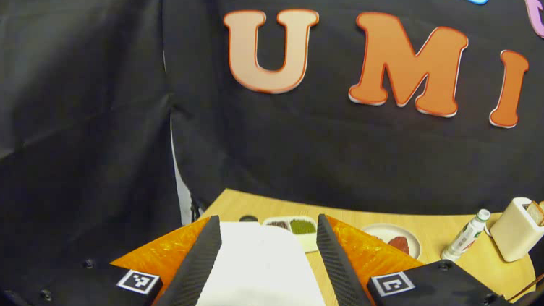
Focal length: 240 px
How far off is point (363, 207) from whoever took this picture in m? Leave out the unit.
=> 0.798
I'd like the distance from the camera to point (194, 115). (Unit: m) Leave out the unit.
=> 0.954
what depth is point (289, 135) at
(Unit: m) Leave out the unit.
=> 0.794
is point (198, 199) behind point (306, 197) depth-wise
=> Yes.
